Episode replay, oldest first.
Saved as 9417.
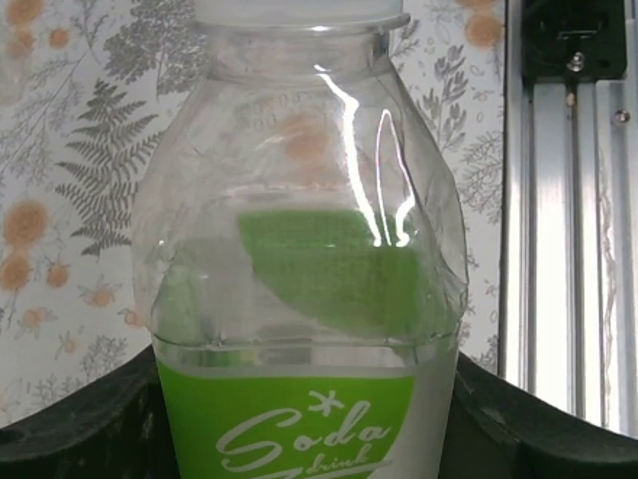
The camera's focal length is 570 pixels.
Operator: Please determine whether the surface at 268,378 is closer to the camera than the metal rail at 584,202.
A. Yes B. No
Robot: A.
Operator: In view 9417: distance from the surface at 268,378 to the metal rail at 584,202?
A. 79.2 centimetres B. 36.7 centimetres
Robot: B.
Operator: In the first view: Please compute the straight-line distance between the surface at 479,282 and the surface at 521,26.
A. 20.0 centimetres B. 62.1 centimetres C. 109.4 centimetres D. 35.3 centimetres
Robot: A.
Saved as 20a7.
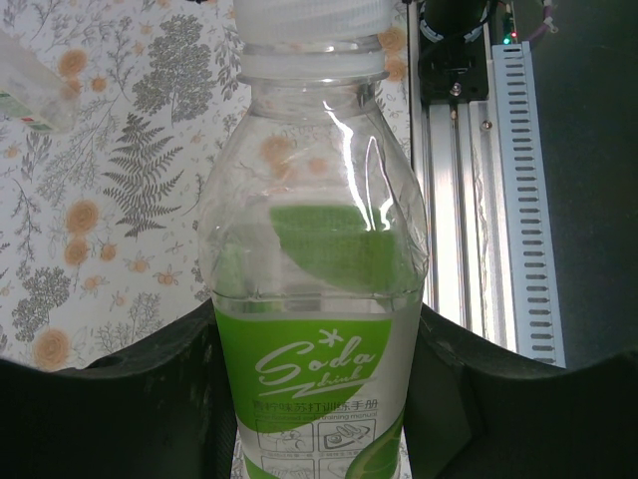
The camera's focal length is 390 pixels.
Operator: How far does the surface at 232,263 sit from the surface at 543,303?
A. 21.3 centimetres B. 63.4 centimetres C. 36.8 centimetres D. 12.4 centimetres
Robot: C.
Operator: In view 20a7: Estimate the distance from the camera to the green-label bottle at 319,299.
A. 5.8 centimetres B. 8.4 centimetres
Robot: B.
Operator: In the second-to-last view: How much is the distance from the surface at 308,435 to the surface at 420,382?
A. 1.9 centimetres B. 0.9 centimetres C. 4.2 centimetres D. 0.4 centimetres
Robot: A.
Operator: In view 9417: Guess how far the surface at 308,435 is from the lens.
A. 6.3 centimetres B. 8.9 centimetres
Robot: B.
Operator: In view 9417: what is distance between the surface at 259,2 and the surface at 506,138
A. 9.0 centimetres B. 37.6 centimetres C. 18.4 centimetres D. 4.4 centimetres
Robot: B.
